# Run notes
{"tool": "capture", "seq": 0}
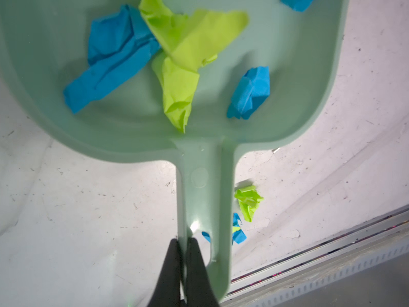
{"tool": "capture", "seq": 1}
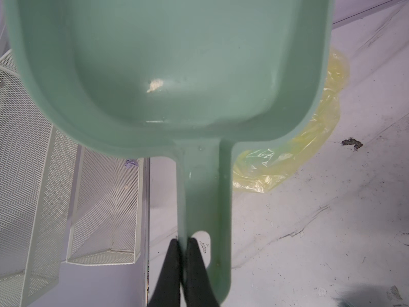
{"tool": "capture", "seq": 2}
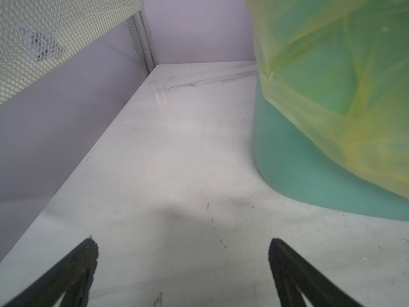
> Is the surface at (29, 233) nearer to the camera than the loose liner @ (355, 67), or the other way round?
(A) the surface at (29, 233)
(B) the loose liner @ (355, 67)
(B) the loose liner @ (355, 67)
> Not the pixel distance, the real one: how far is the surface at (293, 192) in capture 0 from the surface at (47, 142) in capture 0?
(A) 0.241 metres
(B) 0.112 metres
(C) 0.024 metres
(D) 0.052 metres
(A) 0.241 metres
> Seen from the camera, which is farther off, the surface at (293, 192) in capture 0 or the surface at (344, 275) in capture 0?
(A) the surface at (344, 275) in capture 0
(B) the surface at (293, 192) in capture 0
(A) the surface at (344, 275) in capture 0
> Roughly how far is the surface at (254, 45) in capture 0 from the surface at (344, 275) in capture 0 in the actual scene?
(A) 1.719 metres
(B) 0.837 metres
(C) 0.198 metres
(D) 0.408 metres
(D) 0.408 metres
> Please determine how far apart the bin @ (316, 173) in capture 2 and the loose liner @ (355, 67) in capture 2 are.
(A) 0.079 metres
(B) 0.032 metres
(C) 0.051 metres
(A) 0.079 metres
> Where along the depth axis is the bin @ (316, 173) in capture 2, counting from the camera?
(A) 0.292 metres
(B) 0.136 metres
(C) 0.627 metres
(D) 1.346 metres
(B) 0.136 metres
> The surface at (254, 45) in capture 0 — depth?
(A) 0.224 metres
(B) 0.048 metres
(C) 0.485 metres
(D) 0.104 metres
(D) 0.104 metres
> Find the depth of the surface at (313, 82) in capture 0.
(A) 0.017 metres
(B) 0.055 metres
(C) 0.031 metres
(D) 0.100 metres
(D) 0.100 metres
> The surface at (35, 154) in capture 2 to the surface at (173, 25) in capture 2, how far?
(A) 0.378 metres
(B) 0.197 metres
(A) 0.378 metres
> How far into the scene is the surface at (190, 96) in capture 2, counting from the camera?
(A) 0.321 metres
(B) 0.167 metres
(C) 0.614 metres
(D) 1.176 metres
(A) 0.321 metres
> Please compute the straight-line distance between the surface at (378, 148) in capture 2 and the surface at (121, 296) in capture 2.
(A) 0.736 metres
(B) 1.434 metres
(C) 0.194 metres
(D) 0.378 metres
(C) 0.194 metres
